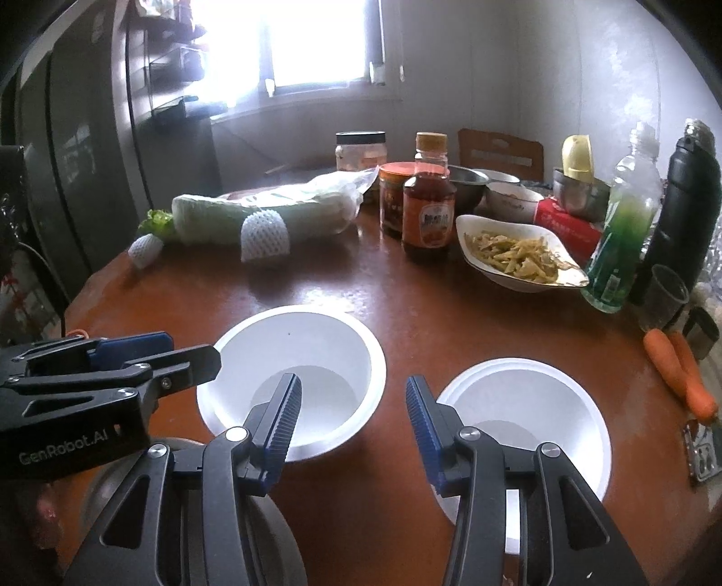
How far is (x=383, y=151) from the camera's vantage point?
0.46 meters

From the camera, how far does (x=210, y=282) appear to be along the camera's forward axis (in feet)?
1.04

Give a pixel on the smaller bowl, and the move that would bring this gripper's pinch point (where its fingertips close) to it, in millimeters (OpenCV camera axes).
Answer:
(523, 428), offset (111, 44, 21)

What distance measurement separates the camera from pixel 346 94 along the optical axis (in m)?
1.00

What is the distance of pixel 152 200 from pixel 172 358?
0.98 meters

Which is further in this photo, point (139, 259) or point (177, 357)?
point (139, 259)

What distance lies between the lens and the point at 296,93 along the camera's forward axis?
985 millimetres

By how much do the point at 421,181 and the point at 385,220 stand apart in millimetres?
112

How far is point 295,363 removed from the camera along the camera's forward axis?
0.665ft

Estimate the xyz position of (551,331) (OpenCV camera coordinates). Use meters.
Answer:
(0.193, 0.023, 0.227)

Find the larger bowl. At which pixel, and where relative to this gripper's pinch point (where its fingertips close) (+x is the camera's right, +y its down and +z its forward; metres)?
[327,357], offset (-0.022, -0.001, 0.067)

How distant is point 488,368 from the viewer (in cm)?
14.0

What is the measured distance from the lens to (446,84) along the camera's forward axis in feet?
3.04

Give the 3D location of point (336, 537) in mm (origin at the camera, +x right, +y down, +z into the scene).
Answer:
(-11, 129, 117)

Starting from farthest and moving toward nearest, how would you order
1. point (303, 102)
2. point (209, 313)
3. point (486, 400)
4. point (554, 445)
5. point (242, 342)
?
point (303, 102) > point (209, 313) > point (242, 342) > point (486, 400) > point (554, 445)

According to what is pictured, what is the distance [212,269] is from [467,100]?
133.3cm

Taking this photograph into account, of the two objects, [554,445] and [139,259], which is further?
[139,259]

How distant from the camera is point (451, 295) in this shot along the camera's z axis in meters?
0.28

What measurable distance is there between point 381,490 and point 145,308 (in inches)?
13.28
